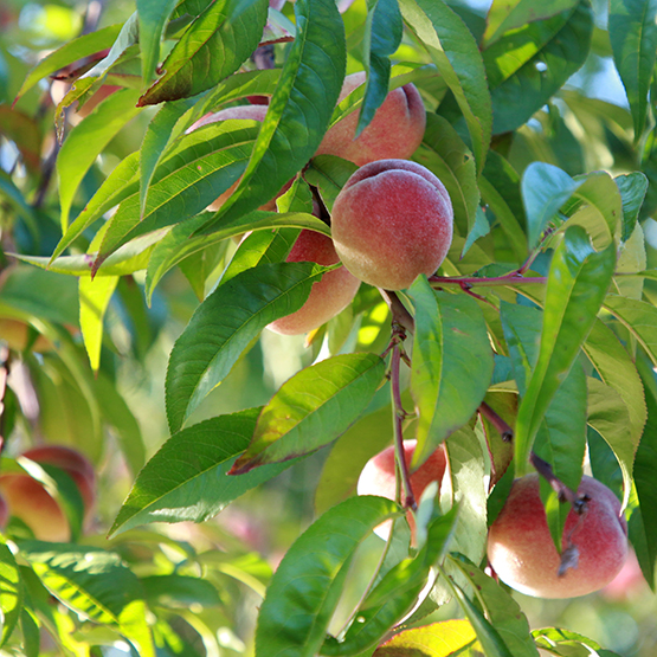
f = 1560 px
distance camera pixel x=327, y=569 The distance from the camera to pixel x=327, y=569 is 611 millimetres.
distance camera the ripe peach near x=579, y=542 The distance from the camera to the ripe peach near x=579, y=542 is 722 millimetres.
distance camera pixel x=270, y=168 The distance from the camera to pixel x=270, y=168 is 640 millimetres.
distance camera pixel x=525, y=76 The distance from the camera to pixel x=525, y=76 is 819 millimetres.
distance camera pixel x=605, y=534 The distance from the camera to pixel x=605, y=534 is 731 millimetres.
